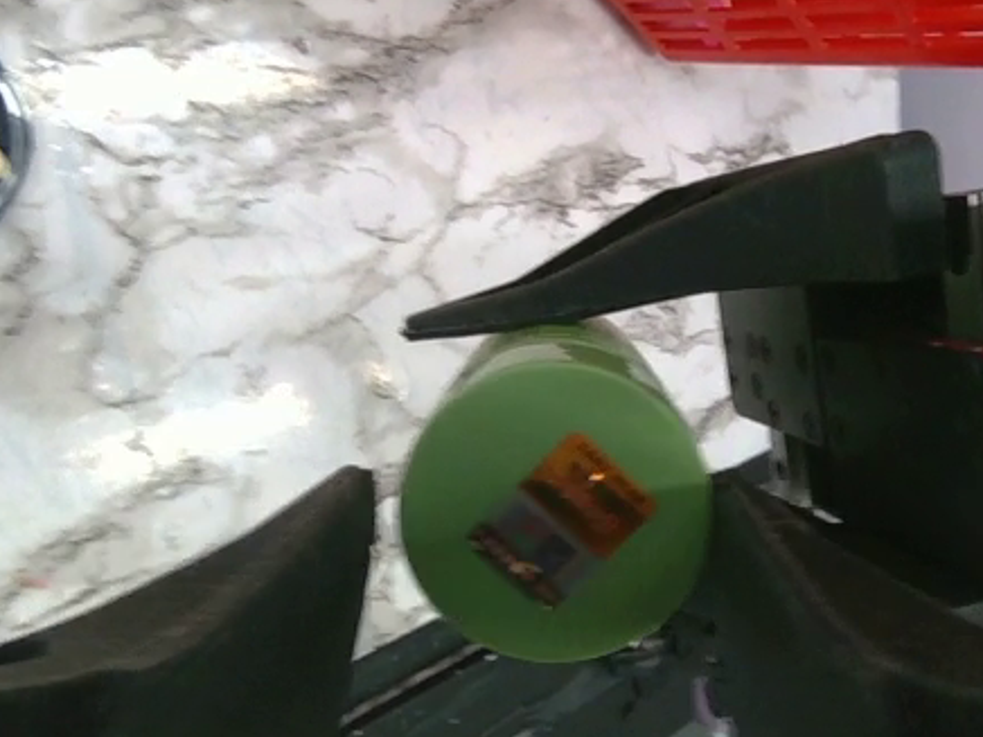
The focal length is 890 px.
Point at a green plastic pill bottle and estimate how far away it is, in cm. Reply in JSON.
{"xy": [558, 485], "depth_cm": 13.5}
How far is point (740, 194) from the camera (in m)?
0.152
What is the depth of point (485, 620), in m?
0.139
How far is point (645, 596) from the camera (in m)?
0.139
